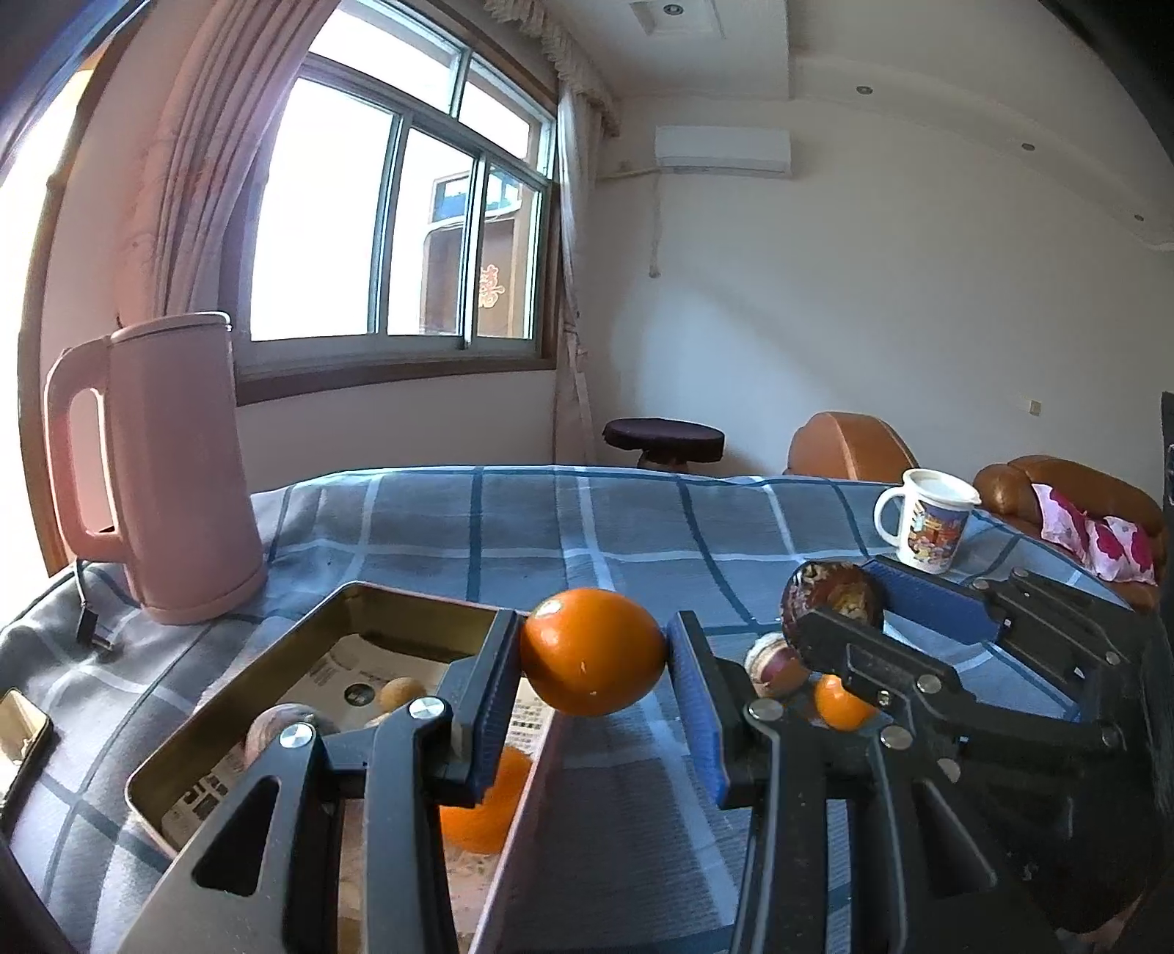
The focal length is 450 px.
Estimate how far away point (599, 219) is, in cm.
239.4
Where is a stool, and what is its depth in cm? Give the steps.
Position in the image: (666, 445)
Opposite edges: (604, 438), (722, 452)
Size in the image = sqrt((722 - 604)^2 + (452 - 438)^2) = 119 px
True size ≈ 59.2 cm
Distance = focal length * true size / size in the image = 450 * 59.2 / 119 = 223.9 cm
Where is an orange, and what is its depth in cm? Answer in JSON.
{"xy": [593, 647], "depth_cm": 10.3}
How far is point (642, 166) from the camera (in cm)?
217.8
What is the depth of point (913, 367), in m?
2.009
